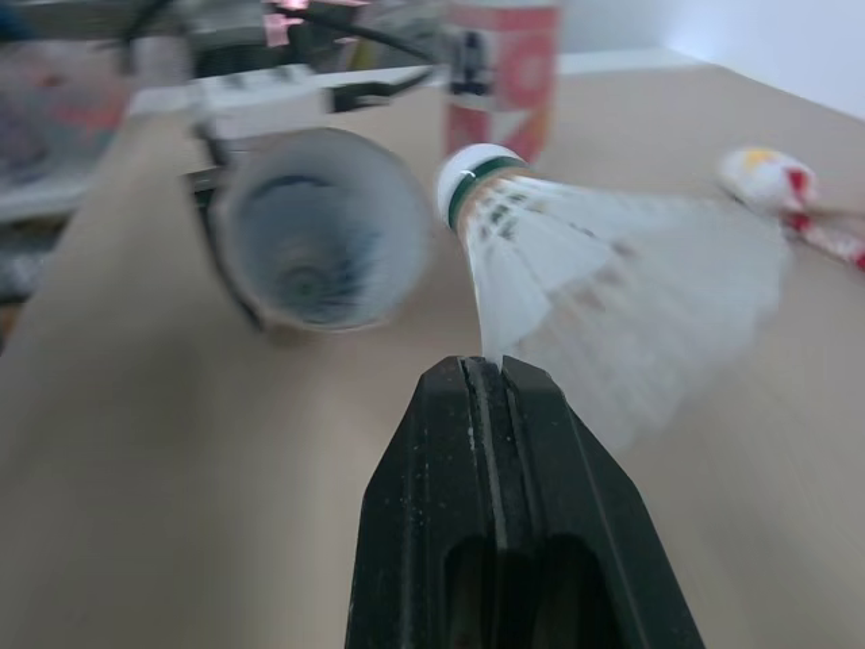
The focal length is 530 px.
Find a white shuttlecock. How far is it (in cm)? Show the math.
Position in the image: (326, 183)
Opposite edges: (215, 229), (429, 229)
Apparent size = 429 - 215 = 214 px
Real size ≈ 7.7 cm
Depth = focal length * real size / apparent size = 530 * 7.7 / 214 = 19.1 cm
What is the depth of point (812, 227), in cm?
36.0
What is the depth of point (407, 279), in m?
0.20
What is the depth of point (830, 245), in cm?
35.1
